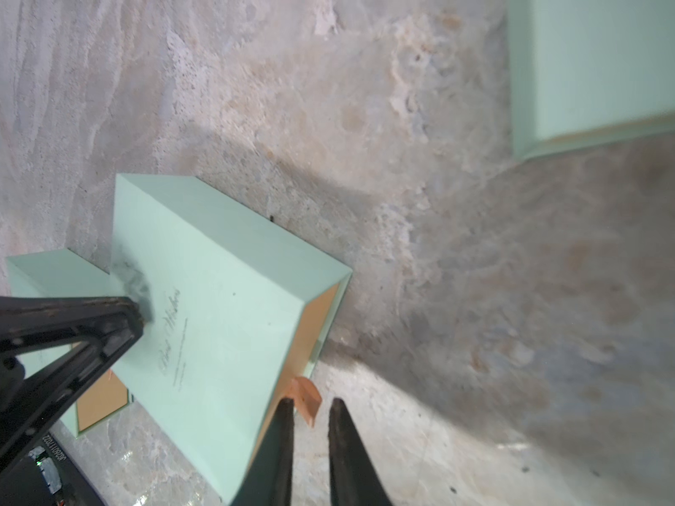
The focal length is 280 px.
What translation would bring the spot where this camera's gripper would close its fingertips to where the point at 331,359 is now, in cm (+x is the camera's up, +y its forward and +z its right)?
(0.9, 2.4, 0.4)

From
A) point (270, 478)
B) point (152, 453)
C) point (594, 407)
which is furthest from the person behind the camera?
point (152, 453)

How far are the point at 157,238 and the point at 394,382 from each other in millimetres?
102

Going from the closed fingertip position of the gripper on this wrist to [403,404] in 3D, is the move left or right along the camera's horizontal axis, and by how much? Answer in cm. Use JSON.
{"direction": "right", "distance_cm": 3.1}

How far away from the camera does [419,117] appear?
9.1cm

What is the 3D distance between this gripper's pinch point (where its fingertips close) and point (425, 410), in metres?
0.040

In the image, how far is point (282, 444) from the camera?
7.2 centimetres

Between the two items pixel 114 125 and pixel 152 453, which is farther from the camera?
pixel 152 453

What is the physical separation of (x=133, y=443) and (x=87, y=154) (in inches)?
8.06

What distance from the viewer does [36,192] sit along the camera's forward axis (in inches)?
8.63

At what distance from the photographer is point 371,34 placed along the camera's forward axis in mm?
93

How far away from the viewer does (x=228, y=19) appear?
11.5 centimetres

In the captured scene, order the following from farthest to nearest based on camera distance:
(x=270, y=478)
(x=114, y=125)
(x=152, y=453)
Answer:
1. (x=152, y=453)
2. (x=114, y=125)
3. (x=270, y=478)

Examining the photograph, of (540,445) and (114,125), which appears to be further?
(114,125)

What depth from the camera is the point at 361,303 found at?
10.9 cm

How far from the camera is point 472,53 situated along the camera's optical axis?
8.2 centimetres

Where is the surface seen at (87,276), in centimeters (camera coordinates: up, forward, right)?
(-1.5, 17.8, -16.9)

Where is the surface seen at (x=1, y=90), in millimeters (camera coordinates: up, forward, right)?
(131, 220, -290)

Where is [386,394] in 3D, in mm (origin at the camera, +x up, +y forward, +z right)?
(-50, 110, 18)

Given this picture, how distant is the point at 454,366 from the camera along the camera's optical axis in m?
0.098

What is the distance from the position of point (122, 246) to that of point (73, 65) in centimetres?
14.6

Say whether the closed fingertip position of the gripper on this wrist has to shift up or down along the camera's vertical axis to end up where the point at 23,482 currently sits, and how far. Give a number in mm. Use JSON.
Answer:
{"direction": "down", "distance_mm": 174}

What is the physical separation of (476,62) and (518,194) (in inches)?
1.43

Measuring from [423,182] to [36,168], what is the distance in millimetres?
303

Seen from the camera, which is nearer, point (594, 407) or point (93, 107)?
point (594, 407)

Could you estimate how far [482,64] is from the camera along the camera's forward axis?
0.082 meters

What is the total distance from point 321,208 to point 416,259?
0.039m
